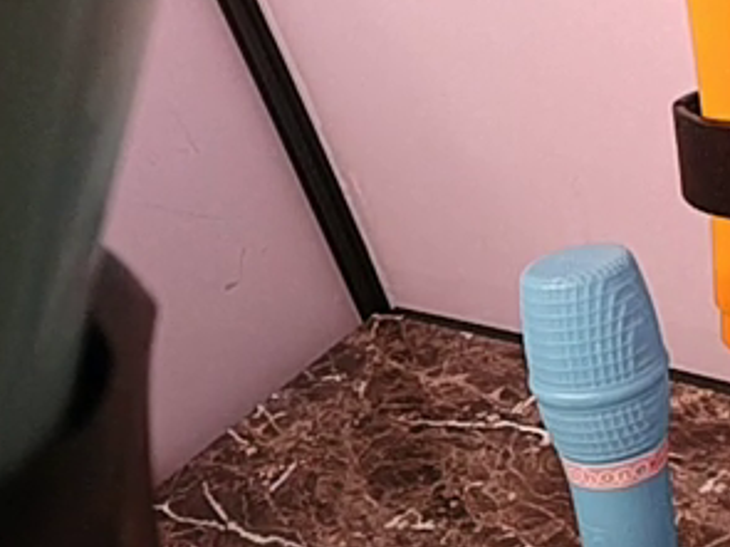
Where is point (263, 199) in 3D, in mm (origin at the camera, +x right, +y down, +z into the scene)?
(-114, -84, 953)

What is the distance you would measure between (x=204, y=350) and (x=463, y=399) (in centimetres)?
30.5

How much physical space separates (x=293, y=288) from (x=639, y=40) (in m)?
0.531

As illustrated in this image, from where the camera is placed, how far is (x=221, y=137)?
90.9 centimetres

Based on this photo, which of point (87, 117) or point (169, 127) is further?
point (169, 127)

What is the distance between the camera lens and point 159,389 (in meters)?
0.887

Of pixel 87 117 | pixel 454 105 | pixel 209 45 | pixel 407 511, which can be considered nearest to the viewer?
pixel 87 117

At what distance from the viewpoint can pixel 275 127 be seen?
37.59 inches

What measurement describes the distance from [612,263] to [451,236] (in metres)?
0.630

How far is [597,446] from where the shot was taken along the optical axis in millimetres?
249

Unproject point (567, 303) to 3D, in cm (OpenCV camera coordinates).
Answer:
(5.9, 0.8, 24.1)

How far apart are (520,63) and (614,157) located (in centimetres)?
10.8

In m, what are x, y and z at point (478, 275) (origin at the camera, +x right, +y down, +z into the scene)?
(0.117, 0.002, 0.873)

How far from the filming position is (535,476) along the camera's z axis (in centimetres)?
65.0

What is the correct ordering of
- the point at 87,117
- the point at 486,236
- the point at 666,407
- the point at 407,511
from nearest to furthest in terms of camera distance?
the point at 87,117
the point at 666,407
the point at 407,511
the point at 486,236

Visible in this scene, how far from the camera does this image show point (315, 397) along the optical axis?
2.867ft

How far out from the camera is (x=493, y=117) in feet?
2.413

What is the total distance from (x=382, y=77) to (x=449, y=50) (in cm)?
10.3

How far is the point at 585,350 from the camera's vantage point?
0.240 metres

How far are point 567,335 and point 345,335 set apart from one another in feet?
2.647

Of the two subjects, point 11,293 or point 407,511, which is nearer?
point 11,293

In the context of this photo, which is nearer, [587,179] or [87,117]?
[87,117]

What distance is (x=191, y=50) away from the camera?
87.7 centimetres
